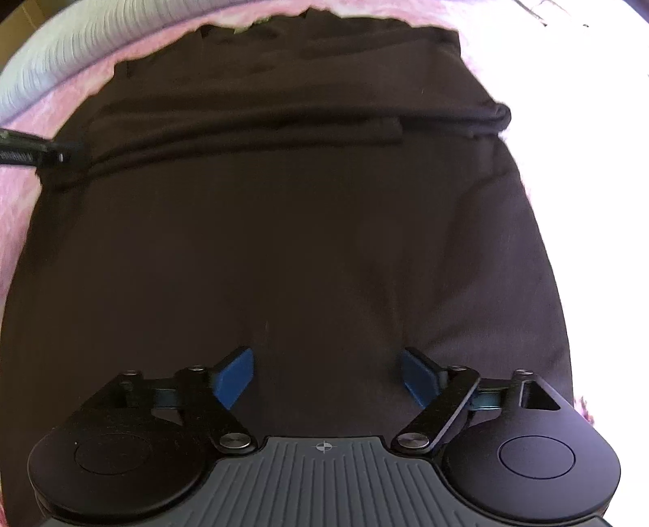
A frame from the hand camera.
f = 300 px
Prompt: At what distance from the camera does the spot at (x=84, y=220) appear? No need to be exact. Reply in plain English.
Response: 20 centimeters, roughly.

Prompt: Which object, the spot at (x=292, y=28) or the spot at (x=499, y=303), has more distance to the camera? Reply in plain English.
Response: The spot at (x=292, y=28), I'd say.

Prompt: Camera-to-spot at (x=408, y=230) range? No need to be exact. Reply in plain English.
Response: Approximately 17 centimeters.

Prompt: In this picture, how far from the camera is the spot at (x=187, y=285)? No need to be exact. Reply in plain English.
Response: 17 centimeters, roughly.

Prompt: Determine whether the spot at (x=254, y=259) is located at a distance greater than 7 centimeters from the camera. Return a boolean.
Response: true

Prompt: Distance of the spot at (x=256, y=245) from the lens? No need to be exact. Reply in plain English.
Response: Roughly 18 centimeters.

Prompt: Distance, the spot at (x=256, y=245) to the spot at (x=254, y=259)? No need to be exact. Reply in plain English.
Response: They're about 1 centimeter apart.

